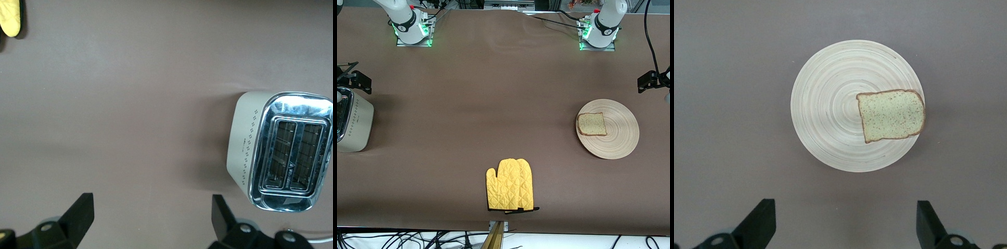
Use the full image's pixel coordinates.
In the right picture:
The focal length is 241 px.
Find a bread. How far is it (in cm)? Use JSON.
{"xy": [891, 115], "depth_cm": 52.4}
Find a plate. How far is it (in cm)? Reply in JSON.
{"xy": [826, 106], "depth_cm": 55.7}
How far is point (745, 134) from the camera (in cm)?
59.5
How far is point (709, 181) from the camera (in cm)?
62.6
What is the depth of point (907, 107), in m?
0.51
